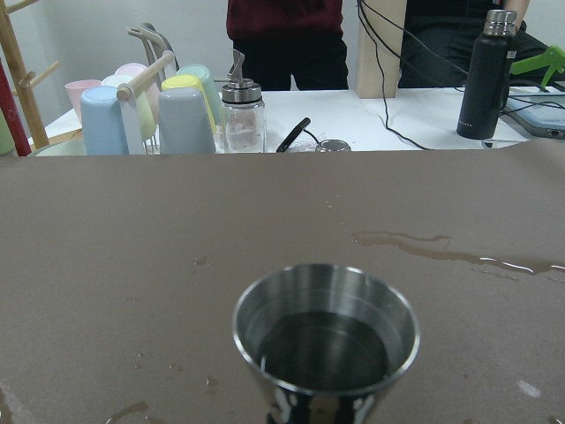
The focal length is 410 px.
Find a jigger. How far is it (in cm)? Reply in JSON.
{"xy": [327, 336], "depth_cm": 19.5}
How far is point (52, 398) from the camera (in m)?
0.216
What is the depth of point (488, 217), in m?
0.362
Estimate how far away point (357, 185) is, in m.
0.419
